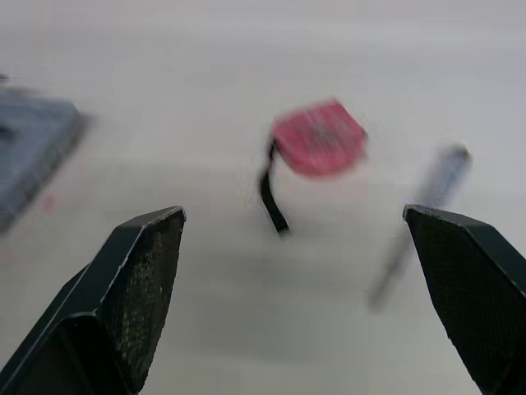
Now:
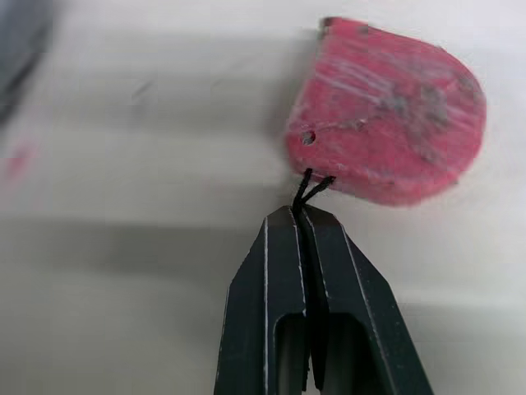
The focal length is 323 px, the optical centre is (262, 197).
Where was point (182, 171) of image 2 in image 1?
[142, 208]
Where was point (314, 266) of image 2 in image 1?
on the gripper
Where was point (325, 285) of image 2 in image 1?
on the gripper
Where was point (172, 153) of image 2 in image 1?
[140, 198]
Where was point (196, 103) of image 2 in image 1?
[160, 174]
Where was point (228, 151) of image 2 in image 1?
[169, 199]
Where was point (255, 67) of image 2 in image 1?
[196, 158]
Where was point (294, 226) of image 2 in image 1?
on the gripper
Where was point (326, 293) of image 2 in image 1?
on the gripper
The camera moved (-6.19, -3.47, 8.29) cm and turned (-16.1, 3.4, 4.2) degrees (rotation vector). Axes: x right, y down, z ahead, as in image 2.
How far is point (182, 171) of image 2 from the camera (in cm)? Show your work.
Same point in image 1: (142, 208)
Lens distortion: small
Without the rotation = (142, 208) rotated by (16.1, -3.4, -4.2) degrees = (114, 125)
Shift in x = 114 - 182 = -68 px
Pixels from centre = 114 - 262 = -148 px
Depth = (focal length * move right - pixels from centre * move ahead) / shift = (323 * (-6.19) - (-148) * 8.29) / (-68) = (-1999.37 - (-1226.92)) / (-68) = -772.45 / (-68) = 11.4 cm
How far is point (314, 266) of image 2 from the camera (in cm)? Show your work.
Same point in image 1: it moves with the camera, so can't triangulate
Depth: about 6.7 cm
